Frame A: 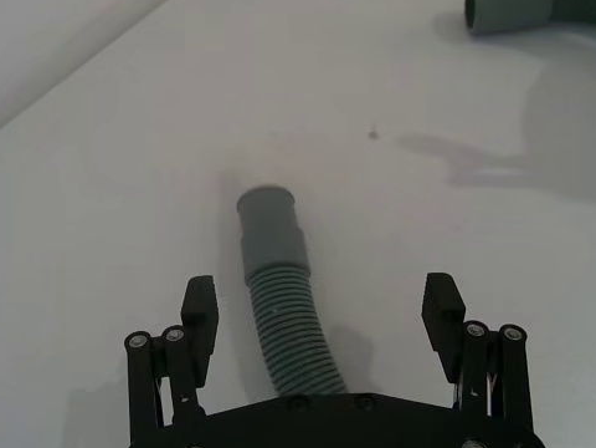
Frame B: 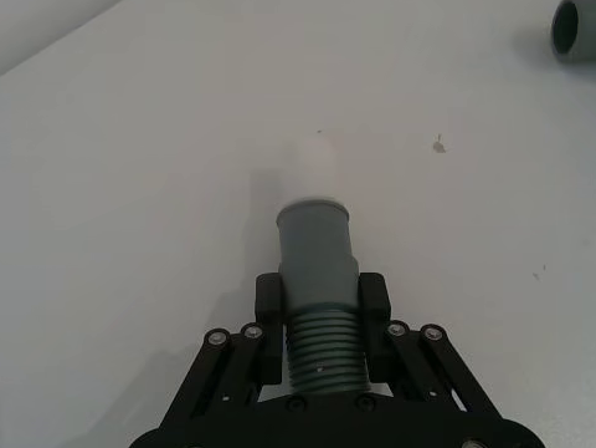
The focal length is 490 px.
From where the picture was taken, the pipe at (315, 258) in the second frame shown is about 16.5 centimeters away.
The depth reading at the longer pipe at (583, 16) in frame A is 28.6 centimeters.
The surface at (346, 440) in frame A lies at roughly 9.6 centimeters from the camera.
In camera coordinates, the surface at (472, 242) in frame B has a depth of 19.9 centimeters.
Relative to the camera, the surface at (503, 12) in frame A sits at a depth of 27.6 centimeters.
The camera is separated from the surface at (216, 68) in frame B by 25.3 centimeters.
